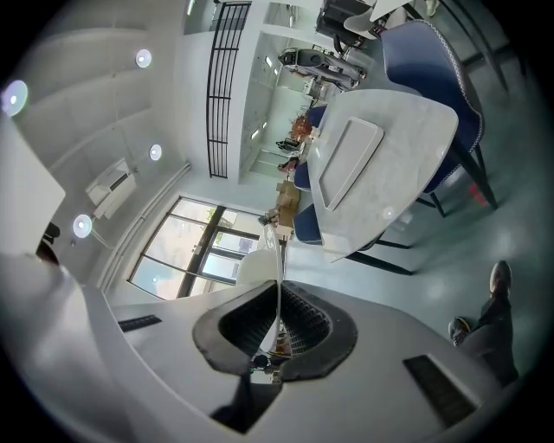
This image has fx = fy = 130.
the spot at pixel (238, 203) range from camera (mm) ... 4640
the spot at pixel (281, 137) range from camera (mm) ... 6160
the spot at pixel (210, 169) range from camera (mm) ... 4964
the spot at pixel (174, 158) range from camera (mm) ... 4323
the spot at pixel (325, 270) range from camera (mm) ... 1816
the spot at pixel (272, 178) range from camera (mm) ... 5995
